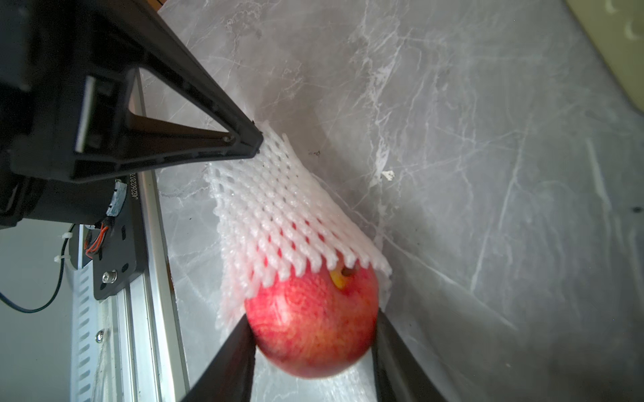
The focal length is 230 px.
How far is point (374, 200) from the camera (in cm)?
14.3
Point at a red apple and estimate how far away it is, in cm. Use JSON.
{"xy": [313, 331], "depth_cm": 8.0}
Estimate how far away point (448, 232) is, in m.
0.123
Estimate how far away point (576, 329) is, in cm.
9.6
